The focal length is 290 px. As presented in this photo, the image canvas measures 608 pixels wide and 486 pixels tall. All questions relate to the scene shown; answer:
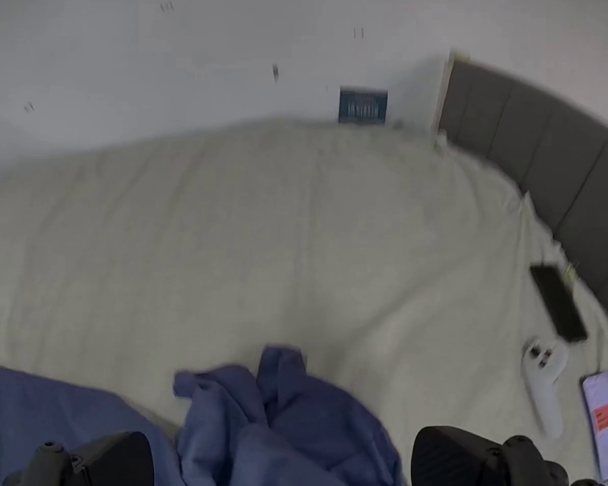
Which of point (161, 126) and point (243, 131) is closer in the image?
point (243, 131)

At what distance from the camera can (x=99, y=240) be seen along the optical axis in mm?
425

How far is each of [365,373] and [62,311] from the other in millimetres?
418

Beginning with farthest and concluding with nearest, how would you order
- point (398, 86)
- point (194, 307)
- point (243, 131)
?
point (398, 86), point (243, 131), point (194, 307)

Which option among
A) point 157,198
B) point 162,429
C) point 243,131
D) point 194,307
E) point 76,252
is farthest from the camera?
point 243,131

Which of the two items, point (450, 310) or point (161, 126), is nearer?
point (450, 310)

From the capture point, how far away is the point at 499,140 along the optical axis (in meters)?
0.631

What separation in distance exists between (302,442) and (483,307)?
29.5 centimetres

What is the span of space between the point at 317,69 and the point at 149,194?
701 mm

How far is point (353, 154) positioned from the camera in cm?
66.9

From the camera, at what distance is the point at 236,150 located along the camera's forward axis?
26.86 inches

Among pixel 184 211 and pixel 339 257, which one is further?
pixel 184 211

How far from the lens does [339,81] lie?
3.014 ft

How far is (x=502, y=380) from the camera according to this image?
10.60 inches

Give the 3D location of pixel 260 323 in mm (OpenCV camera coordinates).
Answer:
(-50, 92, 321)

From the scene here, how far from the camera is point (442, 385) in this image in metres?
0.268

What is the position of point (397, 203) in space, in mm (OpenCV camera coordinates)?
(168, -75, 510)

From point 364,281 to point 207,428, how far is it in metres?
0.256

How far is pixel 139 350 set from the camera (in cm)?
28.4

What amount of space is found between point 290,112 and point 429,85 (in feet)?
1.723

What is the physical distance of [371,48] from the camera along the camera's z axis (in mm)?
843

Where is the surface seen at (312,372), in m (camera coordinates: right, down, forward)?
(0.010, 0.133, 0.278)

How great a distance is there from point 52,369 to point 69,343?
43mm
